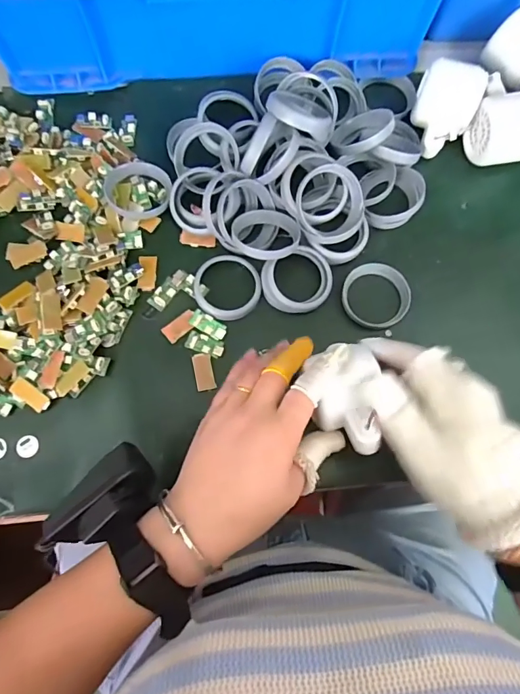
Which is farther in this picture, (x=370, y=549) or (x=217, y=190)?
(x=370, y=549)

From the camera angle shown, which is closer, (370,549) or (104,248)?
(104,248)

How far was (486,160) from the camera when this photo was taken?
1.356ft

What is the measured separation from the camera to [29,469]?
34.3 cm

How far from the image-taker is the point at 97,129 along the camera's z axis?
1.430 feet

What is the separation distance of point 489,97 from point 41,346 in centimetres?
45.8

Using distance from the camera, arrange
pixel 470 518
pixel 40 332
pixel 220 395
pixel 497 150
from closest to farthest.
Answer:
pixel 470 518 < pixel 220 395 < pixel 40 332 < pixel 497 150

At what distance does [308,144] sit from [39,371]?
30.5cm

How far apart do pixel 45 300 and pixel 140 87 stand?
24.6 cm

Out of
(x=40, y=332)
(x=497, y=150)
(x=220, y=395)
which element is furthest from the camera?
(x=497, y=150)

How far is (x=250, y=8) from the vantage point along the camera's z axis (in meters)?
0.397

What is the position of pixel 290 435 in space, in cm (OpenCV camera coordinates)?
(1.9, 5.6, 27.7)

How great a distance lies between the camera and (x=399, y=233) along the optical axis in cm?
41.0

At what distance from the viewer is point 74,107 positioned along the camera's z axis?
0.446 m

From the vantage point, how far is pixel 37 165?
16.09 inches

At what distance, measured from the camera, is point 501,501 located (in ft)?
0.852

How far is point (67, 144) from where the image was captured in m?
0.424

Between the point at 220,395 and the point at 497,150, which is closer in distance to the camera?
the point at 220,395

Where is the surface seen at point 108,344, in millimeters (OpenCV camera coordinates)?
(-129, -2, 367)

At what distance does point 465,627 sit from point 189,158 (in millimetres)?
421

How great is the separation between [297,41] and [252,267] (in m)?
0.231

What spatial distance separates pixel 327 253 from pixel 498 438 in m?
0.201

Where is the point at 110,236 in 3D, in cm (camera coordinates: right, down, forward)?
(-13.4, -9.9, 38.9)
